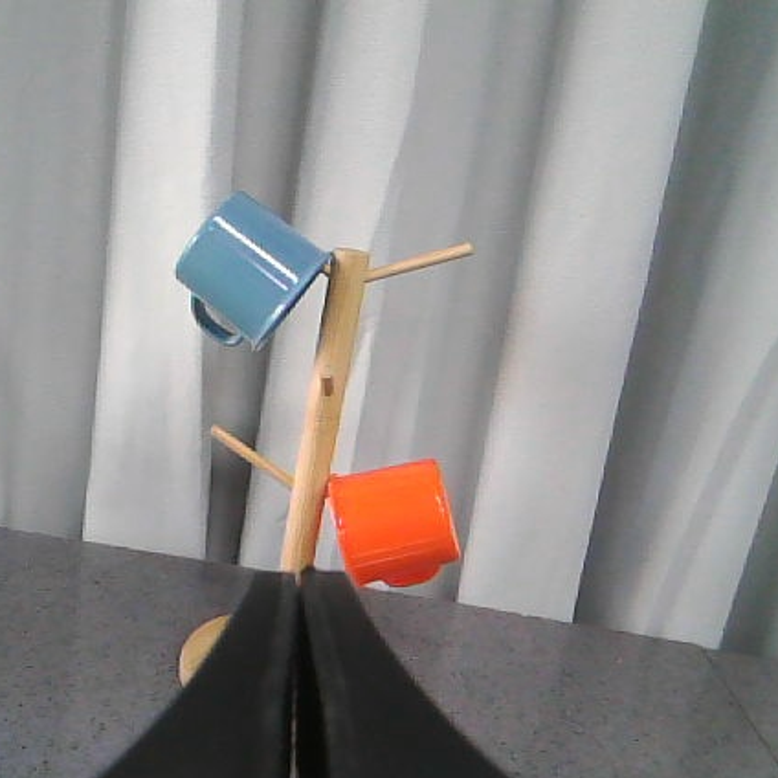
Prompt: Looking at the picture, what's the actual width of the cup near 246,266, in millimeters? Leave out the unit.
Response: 68

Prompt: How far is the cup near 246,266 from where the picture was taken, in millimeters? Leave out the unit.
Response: 505

